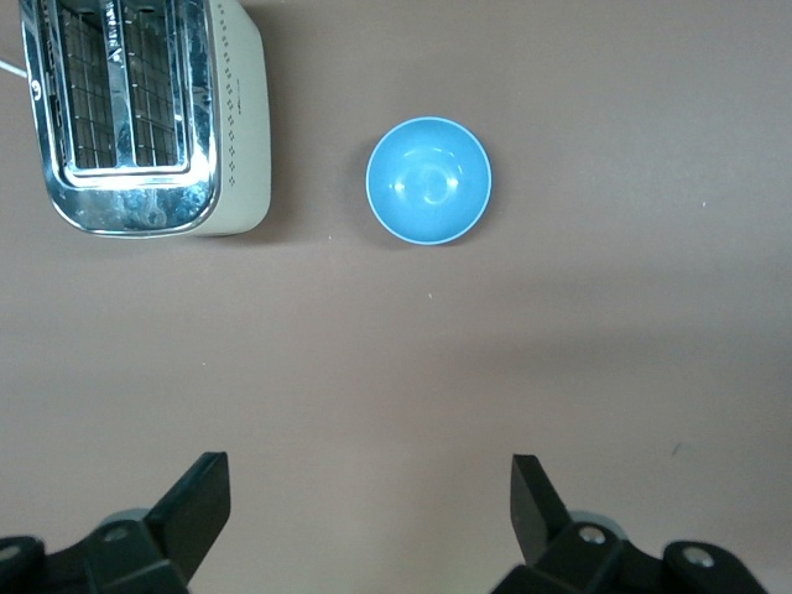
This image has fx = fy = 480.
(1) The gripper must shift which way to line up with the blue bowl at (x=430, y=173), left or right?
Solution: right
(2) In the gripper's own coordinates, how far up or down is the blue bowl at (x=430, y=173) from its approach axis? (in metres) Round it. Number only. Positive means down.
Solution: -0.18
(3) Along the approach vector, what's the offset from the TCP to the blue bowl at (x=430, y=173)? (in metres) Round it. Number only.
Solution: 0.41
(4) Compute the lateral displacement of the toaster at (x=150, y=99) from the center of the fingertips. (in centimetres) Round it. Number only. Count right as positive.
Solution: -21
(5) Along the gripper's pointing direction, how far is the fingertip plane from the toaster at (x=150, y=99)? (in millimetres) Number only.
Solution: 278
